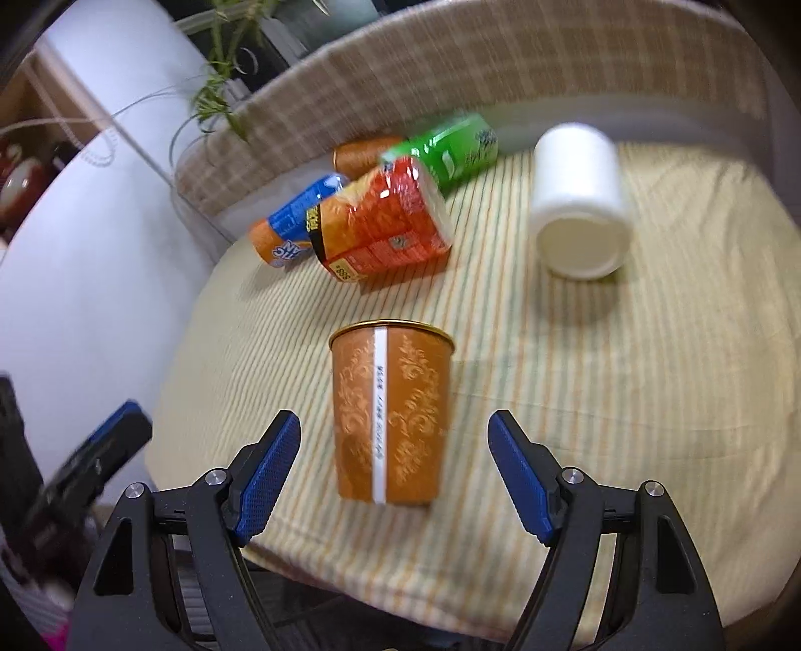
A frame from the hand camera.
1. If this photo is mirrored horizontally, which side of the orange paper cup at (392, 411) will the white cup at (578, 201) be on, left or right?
Left
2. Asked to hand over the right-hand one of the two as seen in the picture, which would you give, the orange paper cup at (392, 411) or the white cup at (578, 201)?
The white cup
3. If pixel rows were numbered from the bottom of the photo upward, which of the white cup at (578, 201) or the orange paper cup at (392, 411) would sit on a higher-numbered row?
The white cup
